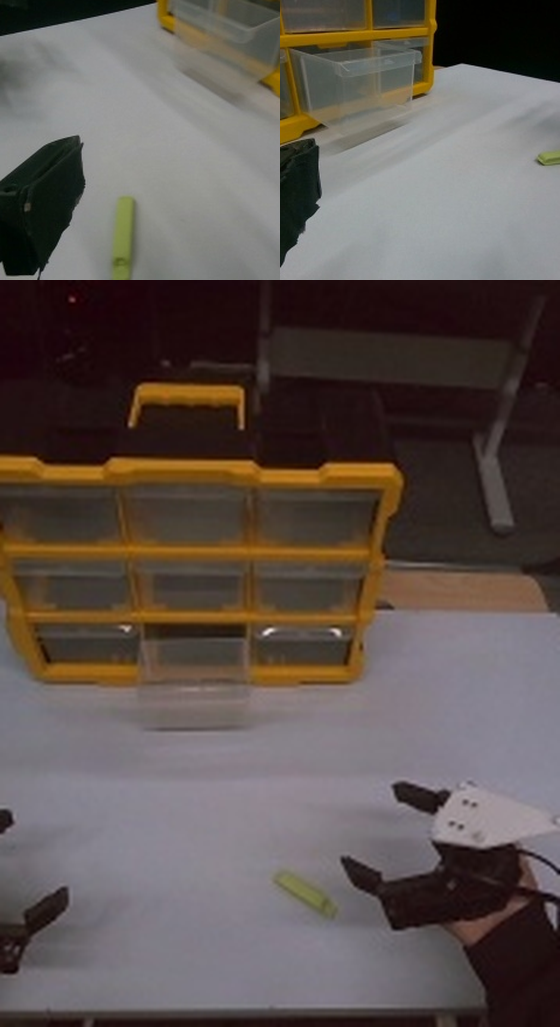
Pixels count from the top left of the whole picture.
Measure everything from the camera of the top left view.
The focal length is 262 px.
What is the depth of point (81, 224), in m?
0.213
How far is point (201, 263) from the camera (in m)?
0.193
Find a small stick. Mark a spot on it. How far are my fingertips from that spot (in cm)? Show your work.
Where the fingertips would meet: at (186, 150), depth ≈ 11.2 cm
Small stick: at (123, 236), depth ≈ 19.5 cm
Ahead = object depth − fingertip depth = 19.5 − 11.2 = 8.3 cm
Right of the fingertips ≈ -4.0 cm
Down from the fingertips ≈ 6.9 cm
Distance = √(ahead² + right² + down²) = √(8.3² + (-4.0)² + 6.9²) = 11.5 cm
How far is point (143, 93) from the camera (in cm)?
34.4
